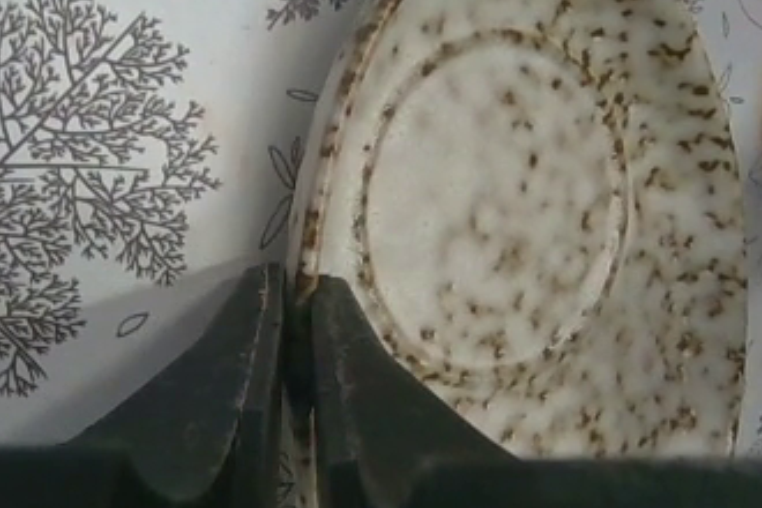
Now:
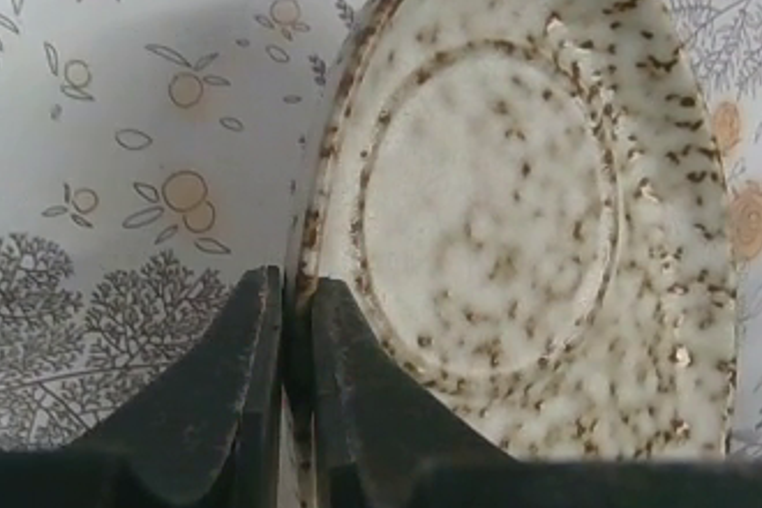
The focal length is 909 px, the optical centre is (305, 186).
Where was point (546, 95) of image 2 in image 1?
moved
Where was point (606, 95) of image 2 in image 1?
moved
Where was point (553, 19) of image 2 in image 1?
moved
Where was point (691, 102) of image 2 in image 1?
moved
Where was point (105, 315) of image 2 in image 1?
out of view
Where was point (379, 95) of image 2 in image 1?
moved
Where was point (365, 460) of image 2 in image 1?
on the gripper
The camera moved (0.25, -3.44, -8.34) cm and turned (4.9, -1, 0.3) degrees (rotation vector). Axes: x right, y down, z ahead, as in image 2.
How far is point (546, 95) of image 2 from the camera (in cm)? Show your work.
Match in image 1: it moved, so can't triangulate
Estimated depth: about 17.6 cm
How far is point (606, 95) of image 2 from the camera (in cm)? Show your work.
Match in image 1: it moved, so can't triangulate
Estimated depth: about 18.3 cm
